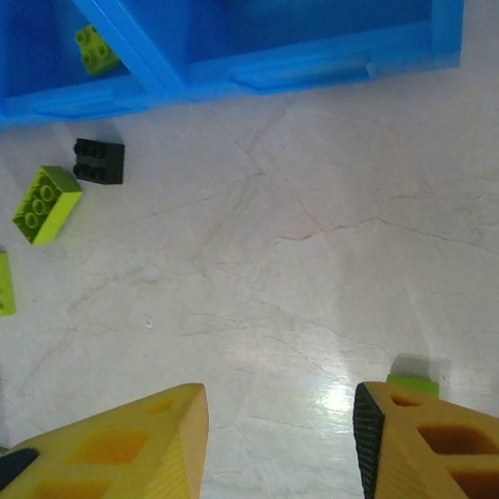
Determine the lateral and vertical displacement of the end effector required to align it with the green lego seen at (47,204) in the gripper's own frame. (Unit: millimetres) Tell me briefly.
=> Shift 191 millimetres left and 41 millimetres down.
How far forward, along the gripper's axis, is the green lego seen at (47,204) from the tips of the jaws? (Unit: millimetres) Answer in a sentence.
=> The along-axis distance from the fingertips to the green lego seen at (47,204) works out to 250 millimetres.
